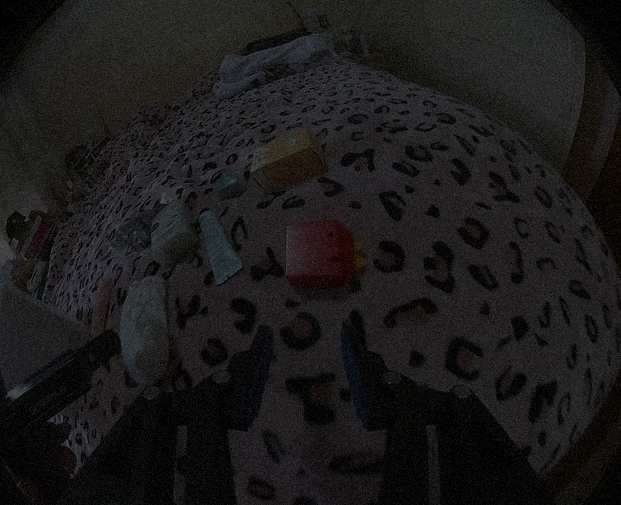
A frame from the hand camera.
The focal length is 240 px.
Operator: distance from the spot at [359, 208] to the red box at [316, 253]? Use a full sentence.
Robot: The vector from the spot at [359, 208] to the red box at [316, 253] has a length of 3.1 inches.
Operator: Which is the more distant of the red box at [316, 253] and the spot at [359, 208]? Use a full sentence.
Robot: Between the red box at [316, 253] and the spot at [359, 208], the greater distance from the camera belongs to the spot at [359, 208].
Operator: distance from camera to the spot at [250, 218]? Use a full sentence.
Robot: In camera coordinates, the spot at [250, 218] has a depth of 10.6 inches.
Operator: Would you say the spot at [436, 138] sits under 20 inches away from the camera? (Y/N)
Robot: Y.
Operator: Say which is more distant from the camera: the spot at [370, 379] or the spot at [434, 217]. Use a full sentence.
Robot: As for the spot at [370, 379] and the spot at [434, 217], the farther away is the spot at [434, 217].
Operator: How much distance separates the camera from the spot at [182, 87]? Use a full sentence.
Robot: The spot at [182, 87] sits 43.7 inches from the camera.
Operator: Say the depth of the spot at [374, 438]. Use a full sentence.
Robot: The range from the camera to the spot at [374, 438] is 5.4 inches.
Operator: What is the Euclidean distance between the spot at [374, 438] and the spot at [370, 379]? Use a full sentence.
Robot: Going straight from the spot at [374, 438] to the spot at [370, 379] covers 4.3 inches.
